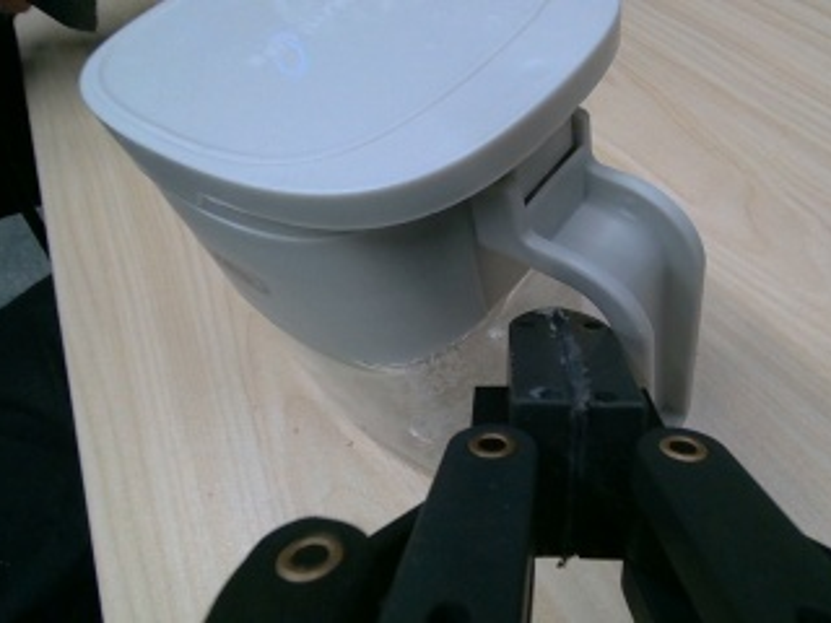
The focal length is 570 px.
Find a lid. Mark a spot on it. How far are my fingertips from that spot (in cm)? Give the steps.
Where the fingertips would meet: at (542, 354), depth: about 11.2 cm
Lid: at (346, 110), depth: about 8.2 cm
Forward = object depth - fingertip depth = 8.2 - 11.2 = -3.0 cm
Right of the fingertips: about -3.1 cm
Down from the fingertips: about -3.8 cm
Distance = sqrt(forward^2 + right^2 + down^2) = sqrt((-3.0)^2 + (-3.1)^2 + (-3.8)^2) = 5.7 cm
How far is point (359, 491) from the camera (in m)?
0.167
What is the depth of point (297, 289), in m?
0.095
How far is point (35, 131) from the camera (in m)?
0.317
